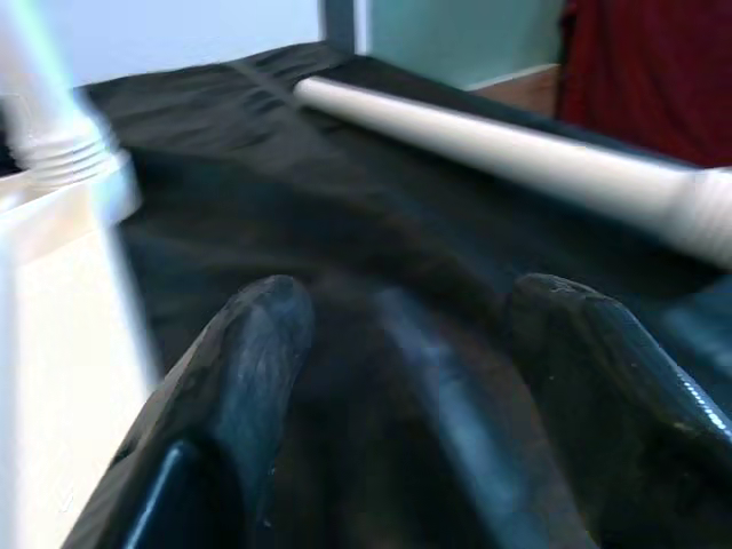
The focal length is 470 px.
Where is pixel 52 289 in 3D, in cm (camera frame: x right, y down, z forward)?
(-13.6, 0.7, 19.7)

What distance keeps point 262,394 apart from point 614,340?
2.04 inches

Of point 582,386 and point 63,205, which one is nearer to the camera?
point 582,386

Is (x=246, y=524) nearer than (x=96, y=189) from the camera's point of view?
Yes

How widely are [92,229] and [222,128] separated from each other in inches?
6.75

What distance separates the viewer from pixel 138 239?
23.4cm

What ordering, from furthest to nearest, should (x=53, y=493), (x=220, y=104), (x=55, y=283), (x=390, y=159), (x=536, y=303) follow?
(x=220, y=104), (x=390, y=159), (x=55, y=283), (x=53, y=493), (x=536, y=303)

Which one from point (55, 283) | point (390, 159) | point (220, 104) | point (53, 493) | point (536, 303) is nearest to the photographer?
point (536, 303)

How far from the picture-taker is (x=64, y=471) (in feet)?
0.43

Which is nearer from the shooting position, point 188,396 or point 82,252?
point 188,396

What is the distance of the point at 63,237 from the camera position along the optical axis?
0.23m

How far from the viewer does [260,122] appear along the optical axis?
38.3cm

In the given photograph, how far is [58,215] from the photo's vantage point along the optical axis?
22.4 cm

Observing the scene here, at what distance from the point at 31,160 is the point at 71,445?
15.7cm

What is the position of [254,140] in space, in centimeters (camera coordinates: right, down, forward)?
(-8.6, -10.0, 34.8)

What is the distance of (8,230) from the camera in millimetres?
213

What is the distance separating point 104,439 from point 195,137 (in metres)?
0.27

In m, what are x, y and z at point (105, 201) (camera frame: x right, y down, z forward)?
(-0.136, -0.037, 0.239)

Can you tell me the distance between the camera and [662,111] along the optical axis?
2.825ft

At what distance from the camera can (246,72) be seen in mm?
543

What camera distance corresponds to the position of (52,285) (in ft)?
0.66

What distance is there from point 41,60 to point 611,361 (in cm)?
26.3
